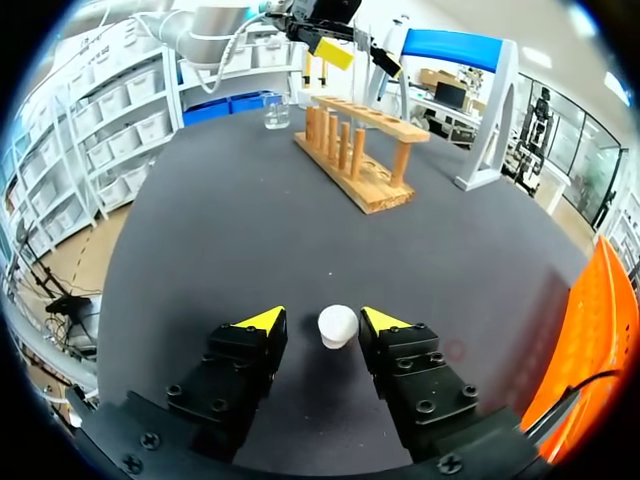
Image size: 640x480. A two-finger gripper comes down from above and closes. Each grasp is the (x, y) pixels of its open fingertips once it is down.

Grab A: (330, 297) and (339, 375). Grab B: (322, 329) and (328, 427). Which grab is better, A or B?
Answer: A

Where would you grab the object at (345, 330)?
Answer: [[300, 326], [370, 340]]

